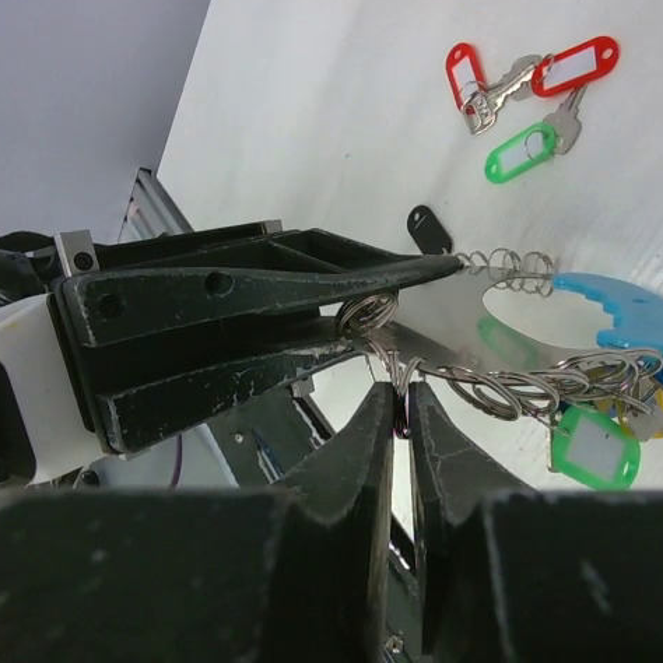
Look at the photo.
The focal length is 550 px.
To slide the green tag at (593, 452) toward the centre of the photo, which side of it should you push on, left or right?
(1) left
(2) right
2
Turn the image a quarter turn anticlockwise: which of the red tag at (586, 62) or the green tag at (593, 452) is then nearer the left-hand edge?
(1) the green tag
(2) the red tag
2
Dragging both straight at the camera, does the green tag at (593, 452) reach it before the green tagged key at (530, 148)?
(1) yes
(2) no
1
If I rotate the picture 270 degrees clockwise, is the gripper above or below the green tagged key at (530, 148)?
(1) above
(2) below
2
